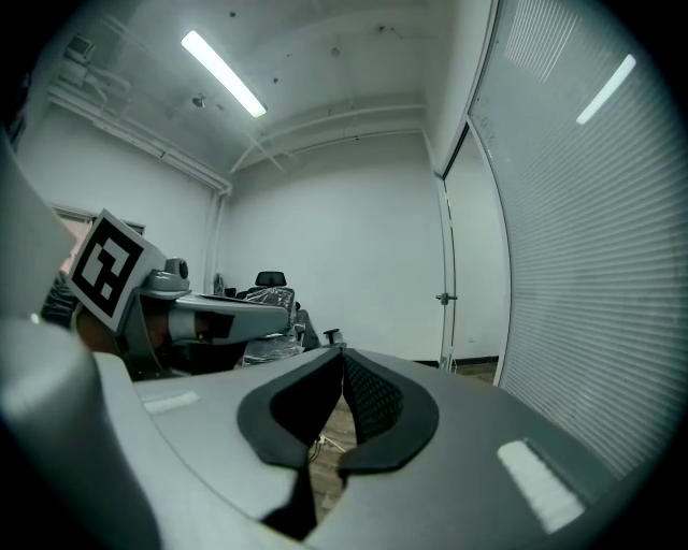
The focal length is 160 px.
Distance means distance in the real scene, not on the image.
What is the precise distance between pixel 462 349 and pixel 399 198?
6.585 feet

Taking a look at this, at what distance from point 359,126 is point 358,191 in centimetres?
101.6

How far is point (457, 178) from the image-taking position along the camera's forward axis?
4.742ft

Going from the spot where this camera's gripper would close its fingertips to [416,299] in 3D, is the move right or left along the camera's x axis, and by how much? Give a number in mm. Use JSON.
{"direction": "right", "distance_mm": 804}

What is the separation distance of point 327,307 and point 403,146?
2.50m

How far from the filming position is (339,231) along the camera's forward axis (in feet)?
6.72

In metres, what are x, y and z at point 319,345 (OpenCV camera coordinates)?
(-0.331, 0.953, 2.000)

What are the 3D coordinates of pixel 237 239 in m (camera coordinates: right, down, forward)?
(-1.938, -0.603, 2.565)

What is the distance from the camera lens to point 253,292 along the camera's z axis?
153.0 cm

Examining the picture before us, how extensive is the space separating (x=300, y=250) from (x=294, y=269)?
0.27 metres

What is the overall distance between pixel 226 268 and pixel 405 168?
3345 millimetres

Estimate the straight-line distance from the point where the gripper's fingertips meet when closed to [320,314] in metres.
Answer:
2.02

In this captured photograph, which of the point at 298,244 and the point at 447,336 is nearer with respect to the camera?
the point at 447,336

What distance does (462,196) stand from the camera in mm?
1465

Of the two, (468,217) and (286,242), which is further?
(286,242)

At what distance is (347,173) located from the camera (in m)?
2.09

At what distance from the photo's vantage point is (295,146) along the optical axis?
2131mm

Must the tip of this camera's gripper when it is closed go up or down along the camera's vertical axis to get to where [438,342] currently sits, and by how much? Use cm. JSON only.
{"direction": "down", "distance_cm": 72.8}

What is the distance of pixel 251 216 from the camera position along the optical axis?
251.3 centimetres

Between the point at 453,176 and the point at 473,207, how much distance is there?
41.9cm

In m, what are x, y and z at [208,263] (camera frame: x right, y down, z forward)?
(-2.365, -0.153, 2.308)

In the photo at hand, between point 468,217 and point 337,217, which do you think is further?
point 337,217

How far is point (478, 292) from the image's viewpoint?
4.947 ft

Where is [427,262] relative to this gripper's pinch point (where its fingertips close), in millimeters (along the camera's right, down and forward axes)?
(926, -165, 1594)

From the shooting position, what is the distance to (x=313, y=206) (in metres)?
2.19
